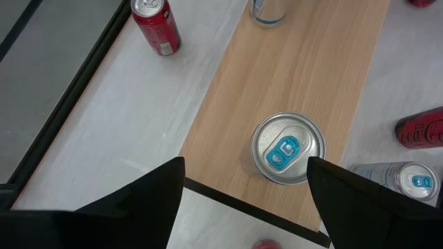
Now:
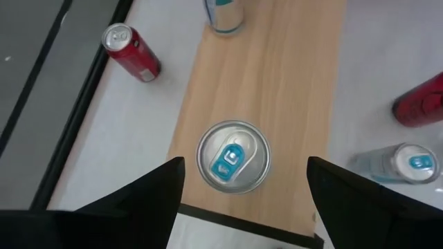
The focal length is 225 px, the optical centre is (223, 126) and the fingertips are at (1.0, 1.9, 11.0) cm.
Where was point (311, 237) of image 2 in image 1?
[315, 232]
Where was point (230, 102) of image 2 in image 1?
[259, 93]
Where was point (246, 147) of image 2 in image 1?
[302, 142]
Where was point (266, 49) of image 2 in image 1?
[302, 48]
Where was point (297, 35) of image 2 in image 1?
[333, 40]
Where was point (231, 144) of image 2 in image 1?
[288, 136]
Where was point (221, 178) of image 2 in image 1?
[274, 166]
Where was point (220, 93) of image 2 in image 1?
[250, 82]
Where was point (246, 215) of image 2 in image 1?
[257, 203]
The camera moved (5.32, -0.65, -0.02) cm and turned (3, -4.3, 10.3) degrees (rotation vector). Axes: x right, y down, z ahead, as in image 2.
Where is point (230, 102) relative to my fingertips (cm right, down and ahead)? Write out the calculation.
Match in image 1: (259, 93)
Lens distortion: small
Without the rotation = (259, 93) rotated by (-3, 4.3, -10.3) degrees = (271, 97)
Disparity in x = 271 − 230 = 41 px
Pixels from centre = 271 − 223 = 48 px
Depth = (focal length × move right − pixels from centre × move ahead) ÷ disparity = (225 × 5.32 − 48 × (-0.02)) ÷ 41 = (1197 − (-0.96)) ÷ 41 = 1197.96 ÷ 41 = 29.2 cm
Right of the camera = (x − centre x) × depth ÷ focal length = (230 − 223) × 29.2 ÷ 225 = 0.9 cm
Down from the camera = (y − centre y) × depth ÷ focal length = (102 − 126) × 29.2 ÷ 225 = -3.1 cm
Offset = (right, down, depth) − fingertips = (0.9, -3.1, 29.2) − (1.0, 1.9, 11.0) = (-0.1, -5.0, 18.2) cm
Would closing now pinch that exact spot? no
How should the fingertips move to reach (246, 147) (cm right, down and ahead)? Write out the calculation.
Match in image 1: (302, 142)
Lens distortion: small
Without the rotation = (302, 142) rotated by (-3, 4.3, -10.3) degrees = (324, 138)
Disparity in x = 324 − 246 = 78 px
Pixels from centre = 324 − 223 = 101 px
Depth = (focal length × move right − pixels from centre × move ahead) ÷ disparity = (225 × 5.32 − 101 × (-0.02)) ÷ 78 = (1197 − (-2.02)) ÷ 78 = 1199.02 ÷ 78 = 15.4 cm
Right of the camera = (x − centre x) × depth ÷ focal length = (246 − 223) × 15.4 ÷ 225 = 1.6 cm
Down from the camera = (y − centre y) × depth ÷ focal length = (147 − 126) × 15.4 ÷ 225 = 1.4 cm
Offset = (right, down, depth) − fingertips = (1.6, 1.4, 15.4) − (1.0, 1.9, 11.0) = (0.6, -0.5, 4.4) cm
Would closing now pinch that exact spot? no
